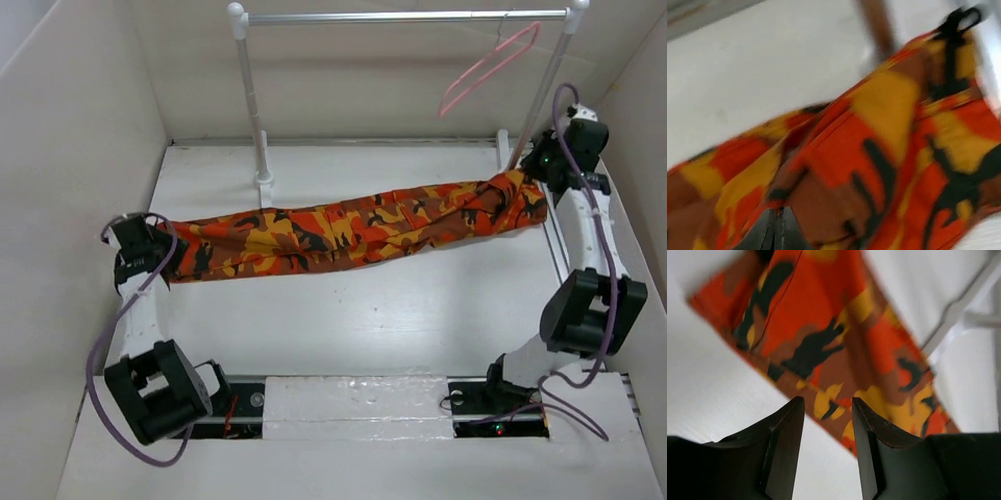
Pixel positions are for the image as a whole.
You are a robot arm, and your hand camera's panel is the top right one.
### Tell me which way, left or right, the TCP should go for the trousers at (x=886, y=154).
right

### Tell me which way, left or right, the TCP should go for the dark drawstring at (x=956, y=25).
right

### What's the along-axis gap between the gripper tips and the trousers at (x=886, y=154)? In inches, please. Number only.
4.0

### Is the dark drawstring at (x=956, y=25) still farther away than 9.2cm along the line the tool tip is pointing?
Yes.

